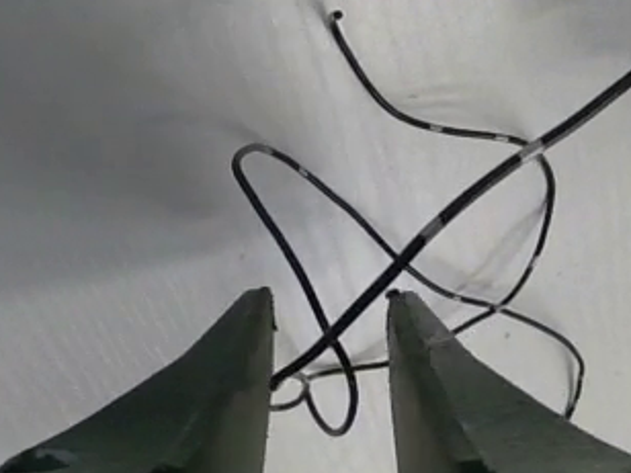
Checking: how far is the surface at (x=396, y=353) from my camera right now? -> Around 12.9 centimeters
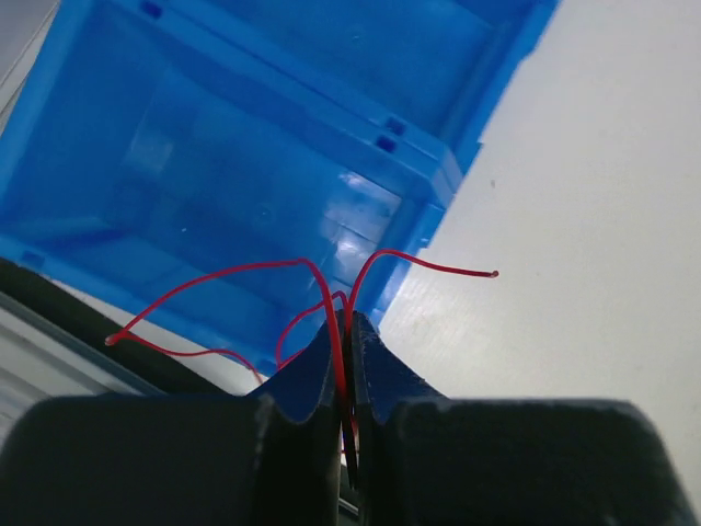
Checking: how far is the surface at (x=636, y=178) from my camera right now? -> Around 36.6 centimeters
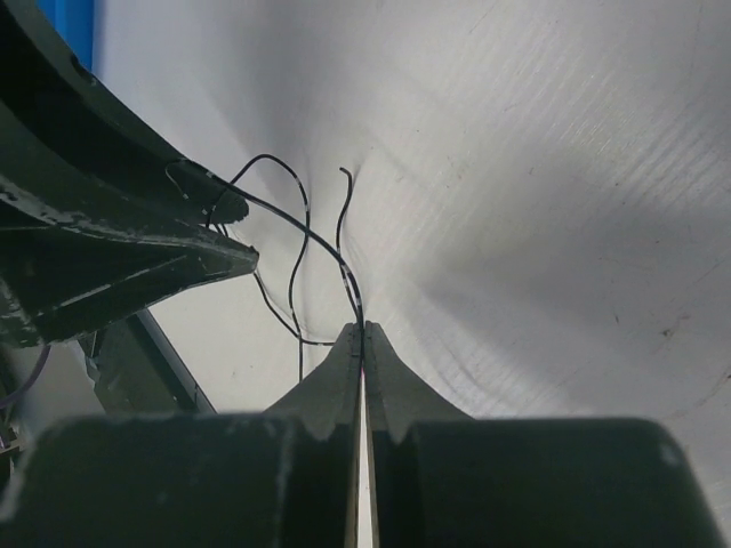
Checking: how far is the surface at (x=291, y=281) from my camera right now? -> Around 21.9 centimeters
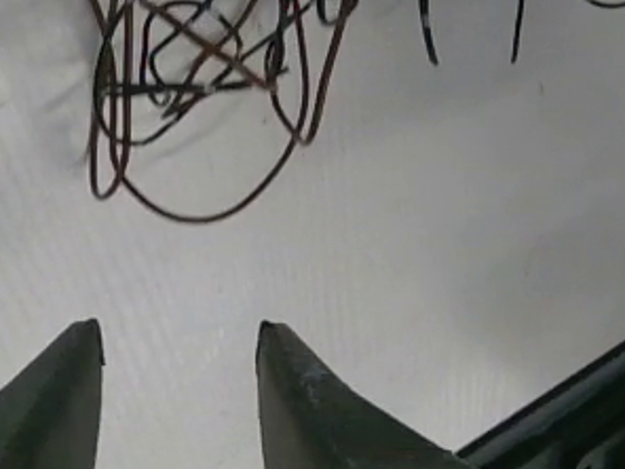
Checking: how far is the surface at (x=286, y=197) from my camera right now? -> Around 26.0 centimeters
